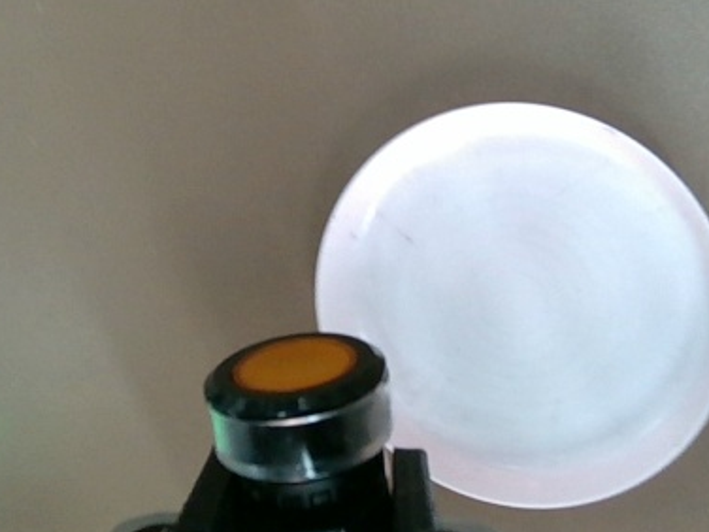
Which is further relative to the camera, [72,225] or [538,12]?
[72,225]

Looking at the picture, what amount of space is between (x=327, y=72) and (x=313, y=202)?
0.214 feet

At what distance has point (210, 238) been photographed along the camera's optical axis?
399mm

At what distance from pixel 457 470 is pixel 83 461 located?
25.0cm

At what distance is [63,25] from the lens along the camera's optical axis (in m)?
0.407

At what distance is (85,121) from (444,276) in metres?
0.225

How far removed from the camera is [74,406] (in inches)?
18.27

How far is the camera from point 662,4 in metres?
0.289

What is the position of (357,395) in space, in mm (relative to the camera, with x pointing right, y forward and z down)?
(1, 133, 23)

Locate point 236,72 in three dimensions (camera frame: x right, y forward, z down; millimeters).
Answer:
(-60, 371, -99)

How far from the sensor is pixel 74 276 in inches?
17.41

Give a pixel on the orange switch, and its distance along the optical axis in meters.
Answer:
(298, 423), 0.127 meters

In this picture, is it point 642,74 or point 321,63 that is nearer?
point 642,74

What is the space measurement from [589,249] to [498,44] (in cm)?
9.9

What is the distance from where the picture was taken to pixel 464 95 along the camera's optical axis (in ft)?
1.079

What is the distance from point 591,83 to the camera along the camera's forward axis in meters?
0.307

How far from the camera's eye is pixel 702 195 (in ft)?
0.983

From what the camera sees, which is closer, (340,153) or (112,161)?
(340,153)
